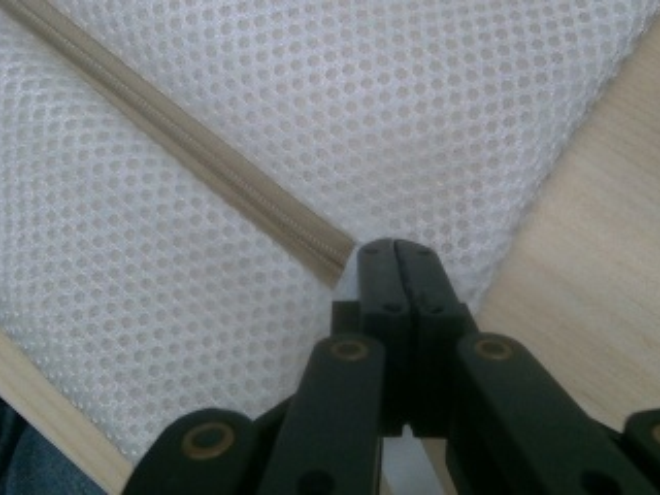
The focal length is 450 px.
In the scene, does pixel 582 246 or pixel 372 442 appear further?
pixel 582 246

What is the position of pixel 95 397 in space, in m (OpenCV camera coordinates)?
(-0.051, 0.033, 0.100)

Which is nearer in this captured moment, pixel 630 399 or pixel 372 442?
pixel 372 442

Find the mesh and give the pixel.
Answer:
(411, 114)

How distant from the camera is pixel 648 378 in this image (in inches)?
4.07

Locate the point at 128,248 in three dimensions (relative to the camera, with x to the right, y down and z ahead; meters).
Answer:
(-0.044, 0.000, 0.100)

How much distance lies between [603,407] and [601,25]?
0.289ft

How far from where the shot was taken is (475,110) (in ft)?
0.308

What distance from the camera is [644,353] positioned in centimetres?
10.4

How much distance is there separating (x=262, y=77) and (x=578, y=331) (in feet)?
0.316

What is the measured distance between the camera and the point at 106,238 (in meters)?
0.101

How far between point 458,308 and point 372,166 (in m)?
0.040

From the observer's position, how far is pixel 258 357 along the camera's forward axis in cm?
9.4

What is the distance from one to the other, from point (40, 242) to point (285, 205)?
0.186 feet

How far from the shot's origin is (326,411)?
0.176ft

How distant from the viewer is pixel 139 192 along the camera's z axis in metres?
0.101

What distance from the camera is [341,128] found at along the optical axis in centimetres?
9.8
